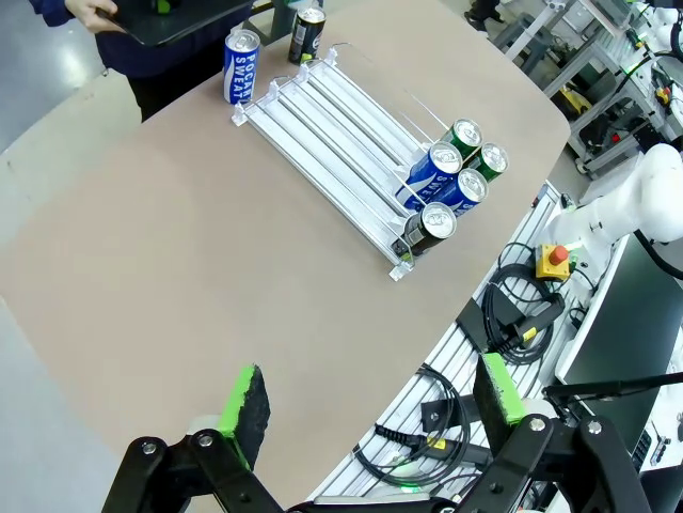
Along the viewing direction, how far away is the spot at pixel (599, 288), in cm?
87.6 cm

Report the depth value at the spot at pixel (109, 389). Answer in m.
0.444 m

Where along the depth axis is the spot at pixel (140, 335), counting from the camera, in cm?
47.7 cm

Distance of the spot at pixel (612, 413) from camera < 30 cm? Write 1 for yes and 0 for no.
0

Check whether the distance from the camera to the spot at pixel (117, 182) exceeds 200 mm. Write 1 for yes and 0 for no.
1

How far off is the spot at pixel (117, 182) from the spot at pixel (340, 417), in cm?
48.6 cm

